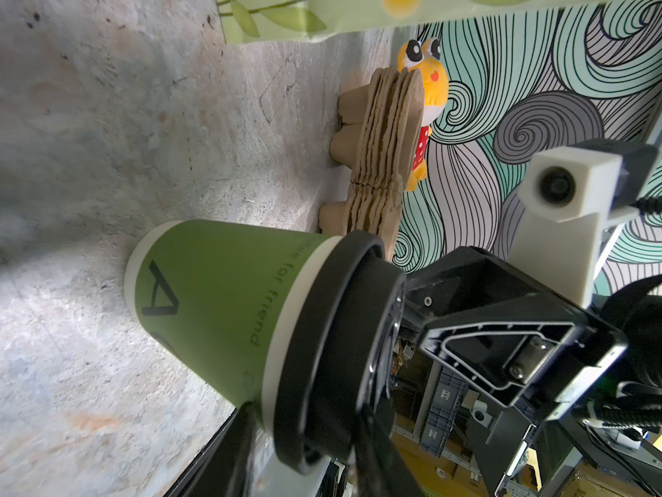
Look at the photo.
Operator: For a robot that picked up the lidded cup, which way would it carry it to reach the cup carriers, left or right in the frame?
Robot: right
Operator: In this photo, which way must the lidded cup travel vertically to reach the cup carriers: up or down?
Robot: up
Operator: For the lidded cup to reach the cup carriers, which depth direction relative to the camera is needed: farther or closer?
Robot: farther
